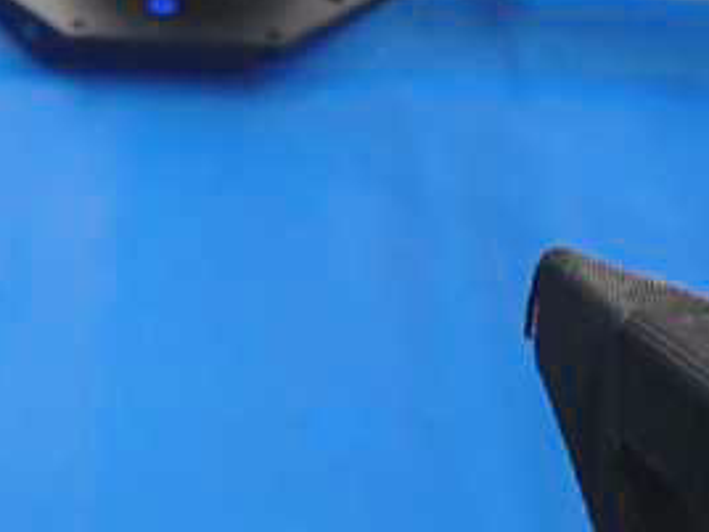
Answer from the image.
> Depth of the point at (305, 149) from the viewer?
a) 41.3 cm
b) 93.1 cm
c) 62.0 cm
c
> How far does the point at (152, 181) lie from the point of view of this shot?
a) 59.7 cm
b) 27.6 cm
a
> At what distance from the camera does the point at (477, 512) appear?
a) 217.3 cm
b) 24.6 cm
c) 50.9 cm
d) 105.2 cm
c
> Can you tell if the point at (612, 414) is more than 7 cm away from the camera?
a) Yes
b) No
a
